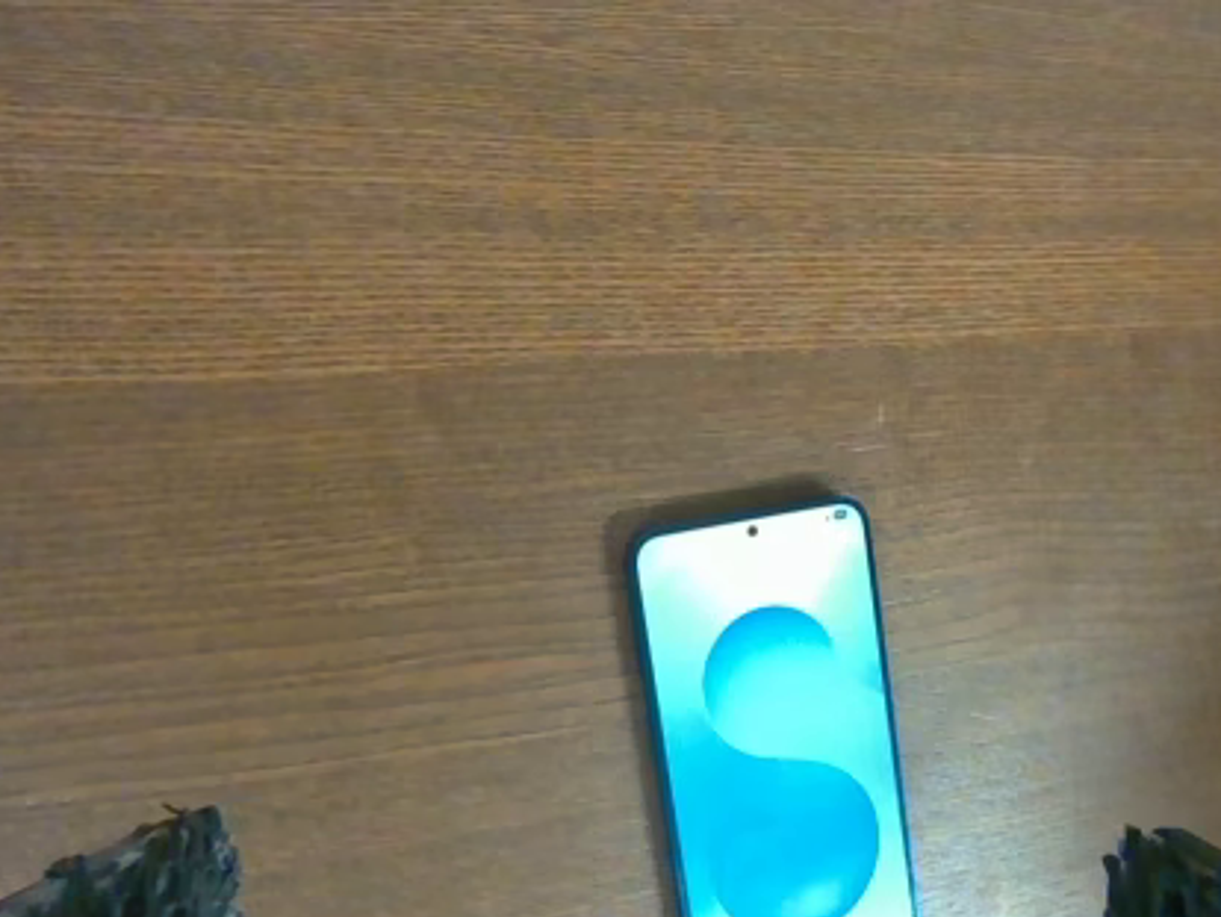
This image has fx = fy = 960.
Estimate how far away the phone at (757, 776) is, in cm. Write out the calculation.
Real size ≈ 7.5 cm
Opposite edges: (664, 791), (897, 754)
Size in the image = √((897 − 664)² + (791 − 754)²) = 236 px
Distance = focal length × real size ÷ size in the image = 960 × 7.5 ÷ 236 = 30.5 cm
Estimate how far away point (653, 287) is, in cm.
28.0
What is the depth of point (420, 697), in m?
0.26
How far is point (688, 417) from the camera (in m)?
0.28
